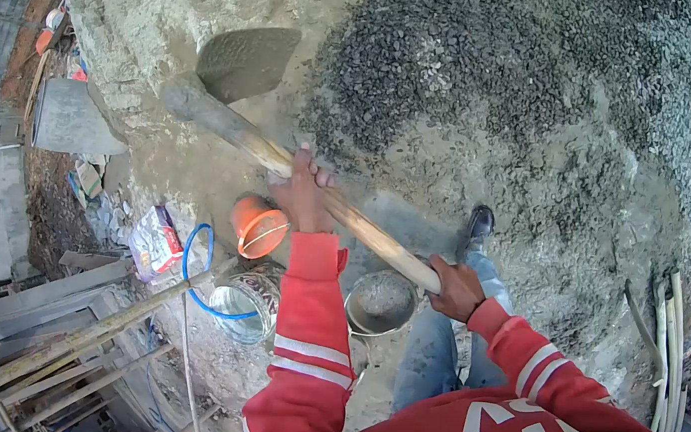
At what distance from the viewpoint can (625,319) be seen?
1.050 m

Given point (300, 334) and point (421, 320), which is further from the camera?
point (421, 320)

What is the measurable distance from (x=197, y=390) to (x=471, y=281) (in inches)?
137.60

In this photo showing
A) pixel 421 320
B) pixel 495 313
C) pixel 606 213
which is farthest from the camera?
pixel 606 213

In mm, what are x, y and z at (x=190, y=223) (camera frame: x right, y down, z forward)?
(-1001, 57, 1801)

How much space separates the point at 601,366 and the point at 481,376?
1376mm

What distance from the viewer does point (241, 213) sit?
1378 mm

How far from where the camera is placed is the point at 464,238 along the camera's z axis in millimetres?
1252

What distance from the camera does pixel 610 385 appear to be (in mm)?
1145

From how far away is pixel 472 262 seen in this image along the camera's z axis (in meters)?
1.056

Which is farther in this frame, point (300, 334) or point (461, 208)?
point (461, 208)

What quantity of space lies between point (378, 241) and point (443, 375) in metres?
0.395

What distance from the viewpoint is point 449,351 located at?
2.414 ft

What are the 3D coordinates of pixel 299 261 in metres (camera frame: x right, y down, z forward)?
(-0.057, 0.056, 0.377)

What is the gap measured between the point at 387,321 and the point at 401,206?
513mm

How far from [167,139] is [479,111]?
193.6 centimetres

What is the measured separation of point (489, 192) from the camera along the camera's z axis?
123.6 centimetres

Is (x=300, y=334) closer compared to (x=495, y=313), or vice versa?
(x=300, y=334)

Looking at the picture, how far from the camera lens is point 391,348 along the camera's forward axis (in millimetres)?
1485

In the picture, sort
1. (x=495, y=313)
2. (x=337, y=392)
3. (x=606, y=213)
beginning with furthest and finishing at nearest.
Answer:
(x=606, y=213), (x=495, y=313), (x=337, y=392)

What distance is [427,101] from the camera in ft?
3.484

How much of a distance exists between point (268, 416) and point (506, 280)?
4.036 feet

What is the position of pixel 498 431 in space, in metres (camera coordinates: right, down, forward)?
(0.166, 0.250, 0.253)
